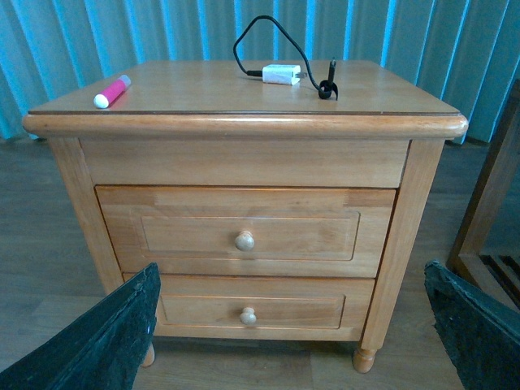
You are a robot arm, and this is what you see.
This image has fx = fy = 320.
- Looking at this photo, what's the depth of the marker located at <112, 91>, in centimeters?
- 38.3 centimeters
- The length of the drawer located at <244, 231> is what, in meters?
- 0.367 meters
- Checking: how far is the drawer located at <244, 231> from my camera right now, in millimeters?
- 423 millimeters
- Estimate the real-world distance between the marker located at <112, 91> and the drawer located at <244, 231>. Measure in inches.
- 9.2 inches
